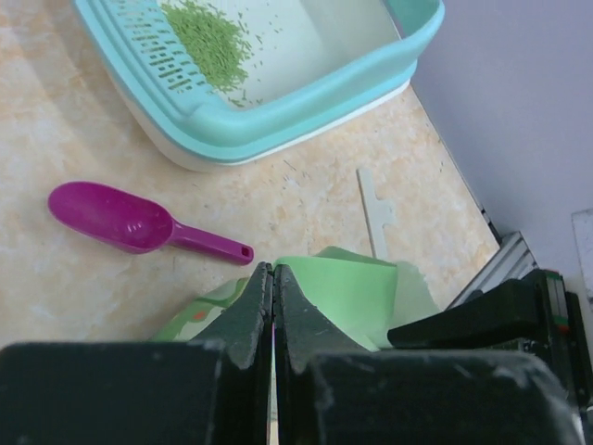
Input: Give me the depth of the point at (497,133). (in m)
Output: Maybe 0.806 m.
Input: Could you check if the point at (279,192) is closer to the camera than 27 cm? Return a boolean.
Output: false
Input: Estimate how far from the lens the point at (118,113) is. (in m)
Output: About 0.466 m from the camera.
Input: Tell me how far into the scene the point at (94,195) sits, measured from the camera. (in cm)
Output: 38.7 cm, roughly.
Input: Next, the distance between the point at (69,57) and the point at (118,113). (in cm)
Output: Roughly 8.4 cm in a straight line.
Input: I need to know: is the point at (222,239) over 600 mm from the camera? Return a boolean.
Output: false
